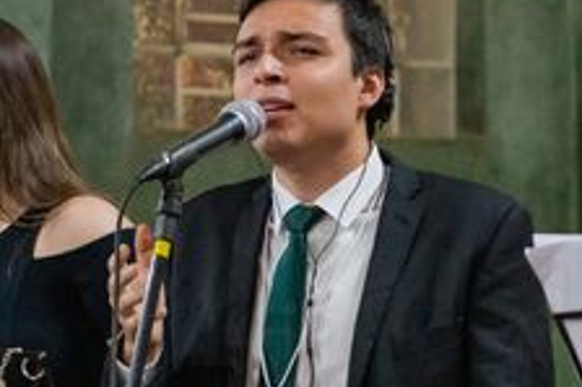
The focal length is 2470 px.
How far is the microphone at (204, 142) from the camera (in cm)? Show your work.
Opposite edges: (140, 185), (263, 109)
Actual span parallel to the image plane ≈ 18.7 cm
Apparent span = √((263 - 140)² + (185 - 109)²) = 145 px
Depth = focal length · actual span / apparent span = 2470 · 18.7 / 145 = 318.5 cm
